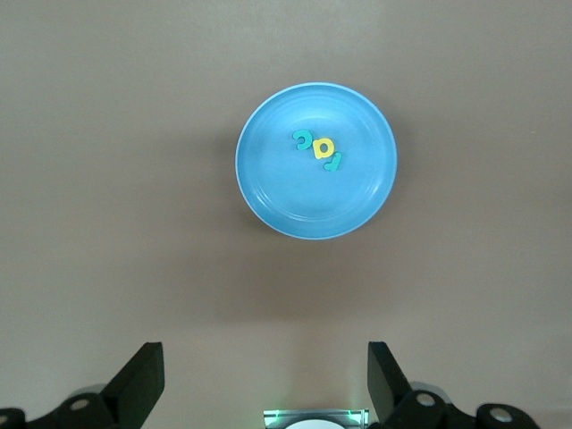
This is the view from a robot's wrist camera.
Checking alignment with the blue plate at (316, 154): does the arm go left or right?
For the blue plate at (316, 154), it's right.
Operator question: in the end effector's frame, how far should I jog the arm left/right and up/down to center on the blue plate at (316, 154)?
Move 4.5 cm to the right and 11.8 cm up.
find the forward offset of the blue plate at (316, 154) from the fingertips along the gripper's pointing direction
About 27.7 cm, forward only.
